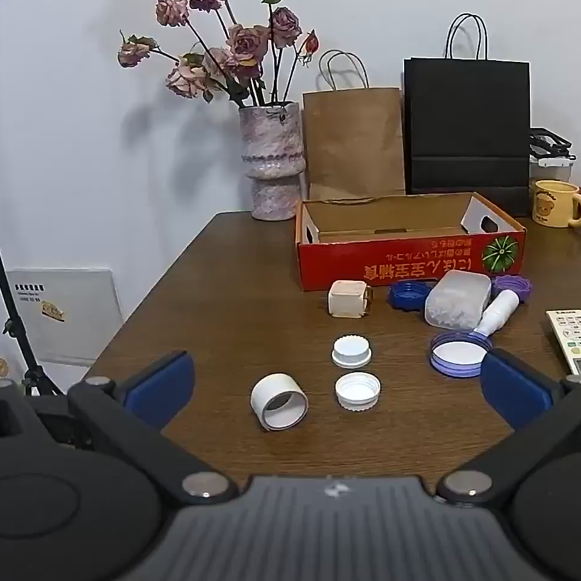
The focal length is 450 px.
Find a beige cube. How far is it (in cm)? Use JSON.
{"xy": [349, 299], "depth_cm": 54.2}
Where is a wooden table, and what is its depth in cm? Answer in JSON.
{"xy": [220, 262], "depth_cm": 74.1}
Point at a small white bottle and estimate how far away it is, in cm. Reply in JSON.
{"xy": [498, 311], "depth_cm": 49.7}
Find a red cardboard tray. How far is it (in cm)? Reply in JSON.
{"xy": [411, 255], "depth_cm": 61.3}
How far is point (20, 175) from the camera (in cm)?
103.2
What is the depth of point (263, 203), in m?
0.934
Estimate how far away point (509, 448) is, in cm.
6.6
